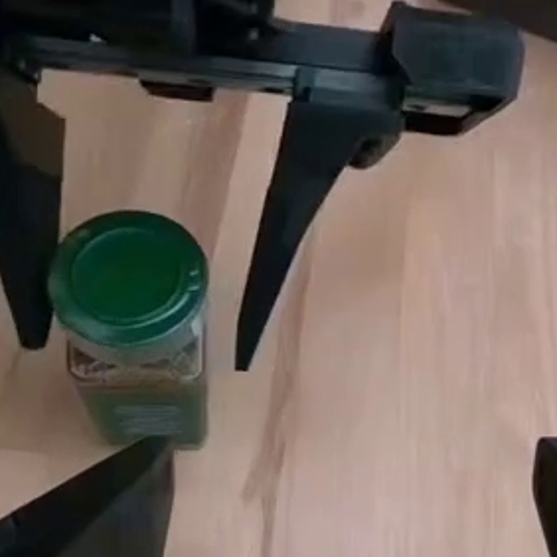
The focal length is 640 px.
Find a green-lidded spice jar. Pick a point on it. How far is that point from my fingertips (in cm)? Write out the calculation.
Where the fingertips would meet: pixel (355, 459), depth: about 10.9 cm
Green-lidded spice jar: pixel (129, 261), depth: about 18.1 cm
Forward = object depth - fingertip depth = 18.1 - 10.9 = 7.2 cm
Right of the fingertips: about -5.7 cm
Down from the fingertips: about -4.4 cm
Total distance = sqrt(forward^2 + right^2 + down^2) = sqrt(7.2^2 + (-5.7)^2 + (-4.4)^2) = 10.2 cm
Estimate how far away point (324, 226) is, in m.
0.326
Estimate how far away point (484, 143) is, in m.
0.365
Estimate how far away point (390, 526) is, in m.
0.265
